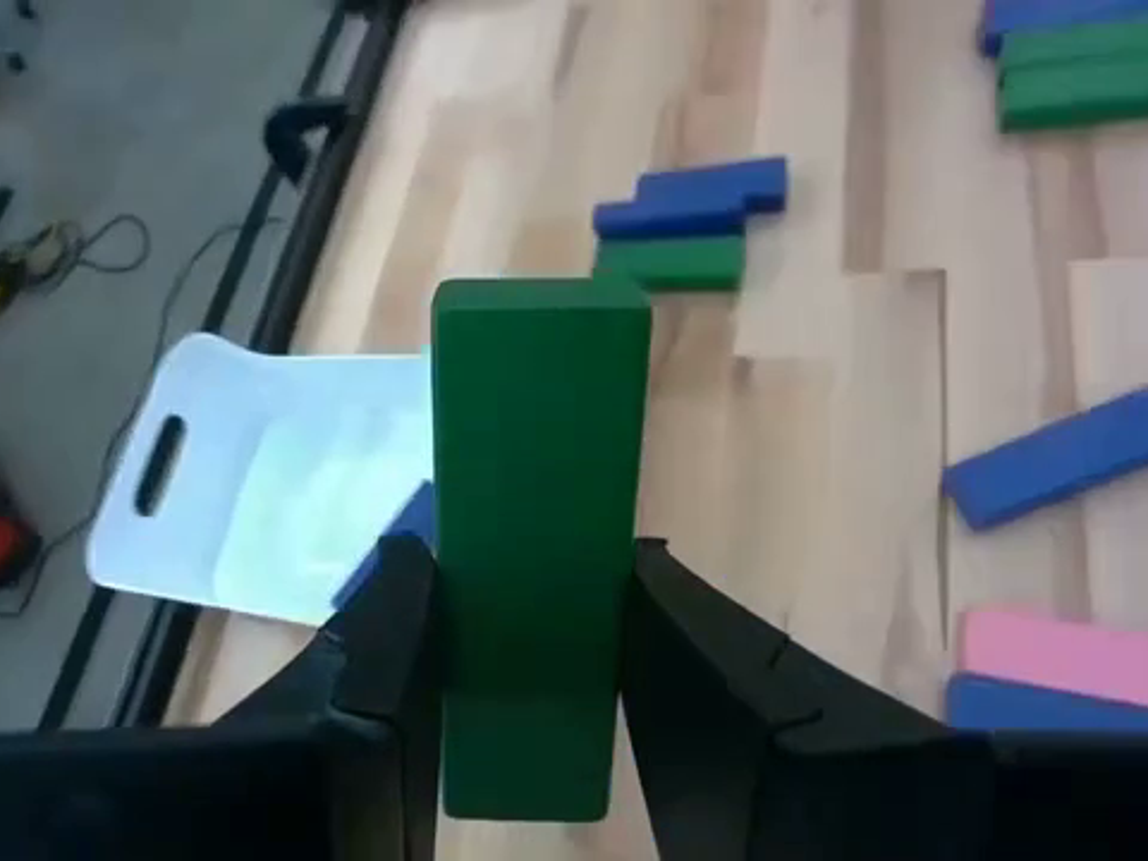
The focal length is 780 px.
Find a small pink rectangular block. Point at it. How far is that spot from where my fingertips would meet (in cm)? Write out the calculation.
Where the fingertips would meet: pixel (538, 573), depth ≈ 11.0 cm
Small pink rectangular block: pixel (1146, 670), depth ≈ 24.5 cm
Ahead = object depth − fingertip depth = 24.5 − 11.0 = 13.5 cm
Right of the fingertips ≈ 20.8 cm
Down from the fingertips ≈ 5.6 cm
Total distance = √(ahead² + right² + down²) = √(13.5² + 20.8² + 5.6²) = 25.4 cm
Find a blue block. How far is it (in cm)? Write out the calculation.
Pixel: (1132, 431)
Edges: (1055, 422), (1082, 488)
Size in the image = √((1082 − 1055)² + (488 − 422)²) = 71 px
Real size ≈ 2.6 cm
Distance = focal length × real size ÷ size in the image = 780 × 2.6 ÷ 71 = 28.6 cm
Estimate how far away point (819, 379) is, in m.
0.34
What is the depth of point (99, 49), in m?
2.90
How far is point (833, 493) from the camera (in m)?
0.32
